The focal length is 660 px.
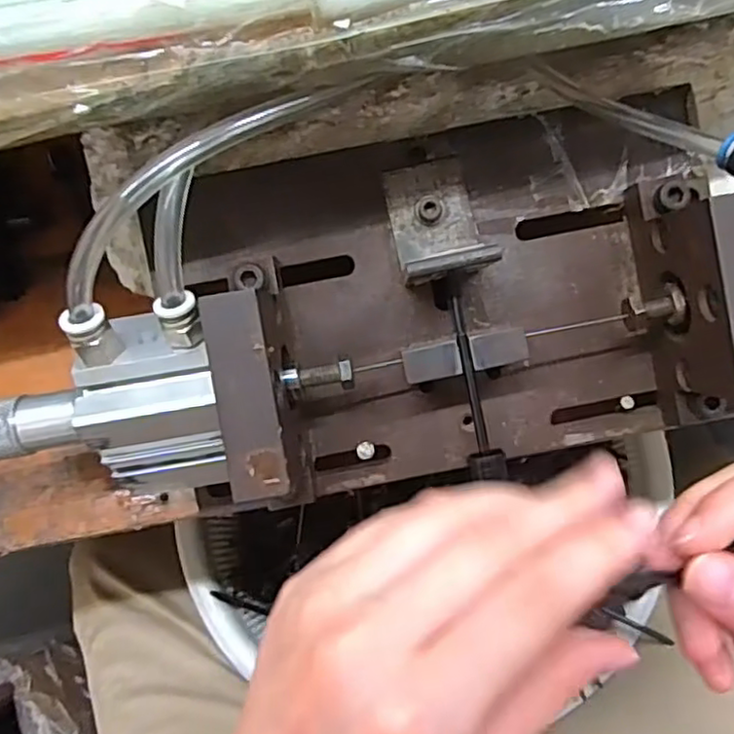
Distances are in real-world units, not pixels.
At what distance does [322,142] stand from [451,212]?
0.07m

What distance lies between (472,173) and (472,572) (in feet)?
0.59

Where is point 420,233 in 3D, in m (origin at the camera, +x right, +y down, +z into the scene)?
(0.023, -0.058, 0.280)

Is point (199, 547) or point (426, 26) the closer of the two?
point (426, 26)

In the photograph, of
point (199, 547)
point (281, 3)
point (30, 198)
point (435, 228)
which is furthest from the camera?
point (199, 547)

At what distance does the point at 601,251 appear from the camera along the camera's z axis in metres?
0.28

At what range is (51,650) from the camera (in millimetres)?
581

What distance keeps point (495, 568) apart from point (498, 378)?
133 mm

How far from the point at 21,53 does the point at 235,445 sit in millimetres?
136

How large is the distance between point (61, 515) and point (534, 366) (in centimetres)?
23.2

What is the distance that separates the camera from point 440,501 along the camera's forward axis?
191 mm

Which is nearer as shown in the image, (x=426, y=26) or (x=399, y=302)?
(x=426, y=26)

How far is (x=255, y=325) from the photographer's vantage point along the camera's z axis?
0.22 m

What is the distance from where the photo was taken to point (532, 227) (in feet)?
0.93

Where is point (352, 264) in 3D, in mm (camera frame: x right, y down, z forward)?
(-6, -45, 288)

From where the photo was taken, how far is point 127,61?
0.665 ft

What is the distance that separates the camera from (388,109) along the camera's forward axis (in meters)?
0.30

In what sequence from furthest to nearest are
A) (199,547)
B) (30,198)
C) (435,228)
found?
(199,547)
(30,198)
(435,228)

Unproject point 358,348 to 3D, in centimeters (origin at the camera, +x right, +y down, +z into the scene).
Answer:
(-0.3, -0.9, 28.9)

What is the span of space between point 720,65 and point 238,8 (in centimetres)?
22.8

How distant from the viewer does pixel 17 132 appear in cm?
21.0

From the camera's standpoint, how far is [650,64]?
0.965 feet

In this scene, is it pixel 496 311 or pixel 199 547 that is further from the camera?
pixel 199 547
